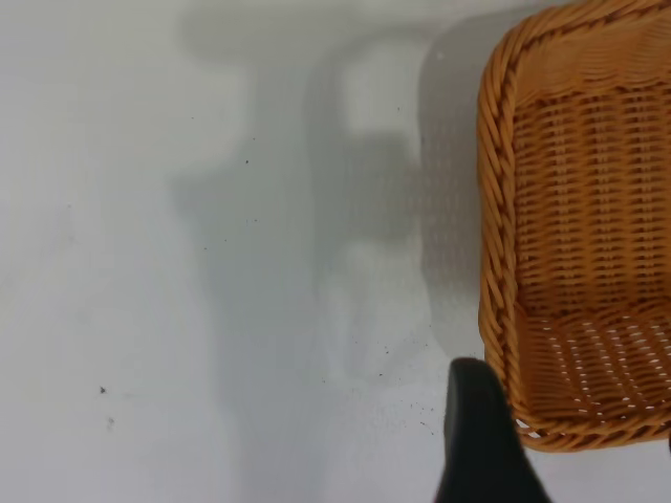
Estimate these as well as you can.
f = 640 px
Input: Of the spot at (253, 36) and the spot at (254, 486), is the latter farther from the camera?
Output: Yes
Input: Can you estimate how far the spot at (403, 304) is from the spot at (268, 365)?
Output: About 9.0 centimetres
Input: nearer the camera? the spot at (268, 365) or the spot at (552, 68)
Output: The spot at (552, 68)
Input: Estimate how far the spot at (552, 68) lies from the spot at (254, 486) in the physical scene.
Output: About 30.0 centimetres
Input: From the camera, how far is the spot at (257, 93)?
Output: About 35.5 centimetres
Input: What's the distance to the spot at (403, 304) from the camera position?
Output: About 38.8 centimetres
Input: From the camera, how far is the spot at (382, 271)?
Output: About 38.2 centimetres
